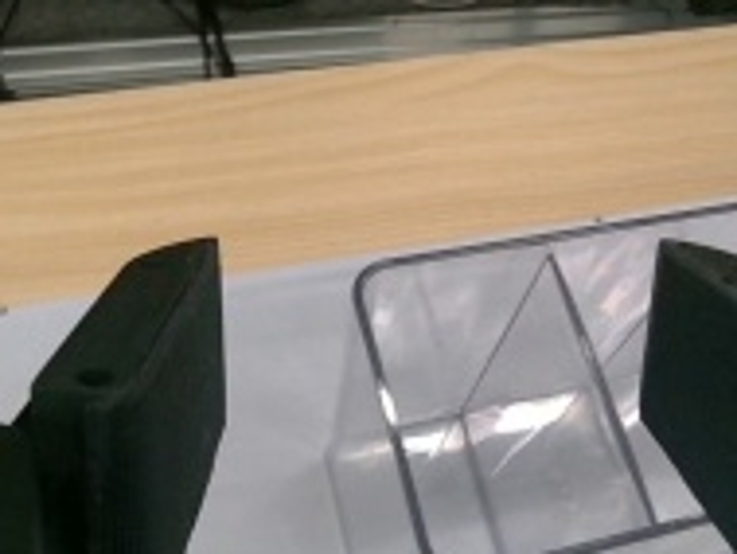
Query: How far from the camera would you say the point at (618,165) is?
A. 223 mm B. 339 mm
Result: B
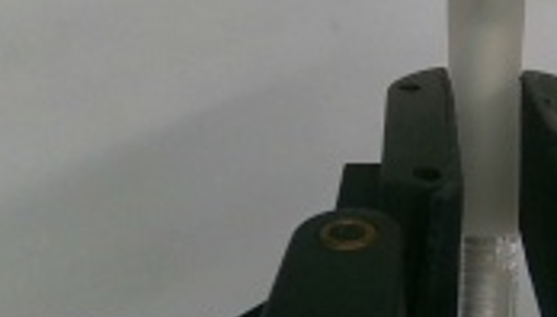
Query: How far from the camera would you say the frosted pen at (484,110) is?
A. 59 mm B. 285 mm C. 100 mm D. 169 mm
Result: C
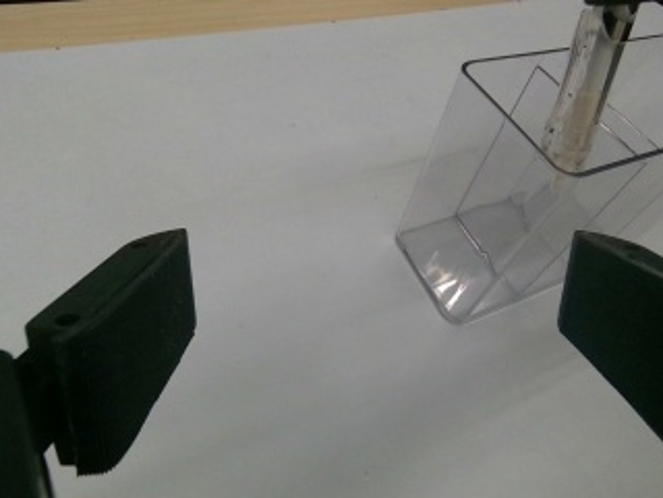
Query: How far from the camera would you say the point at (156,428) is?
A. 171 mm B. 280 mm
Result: A
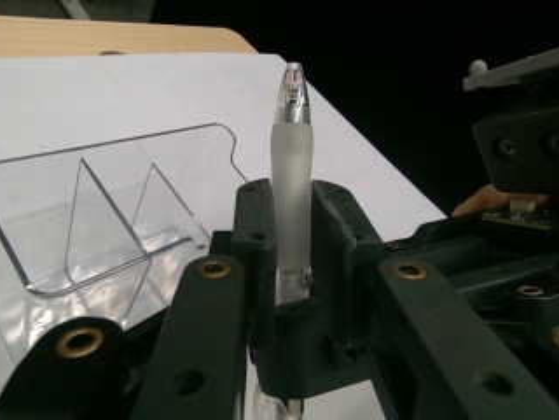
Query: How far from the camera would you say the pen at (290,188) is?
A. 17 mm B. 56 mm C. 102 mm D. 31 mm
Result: C
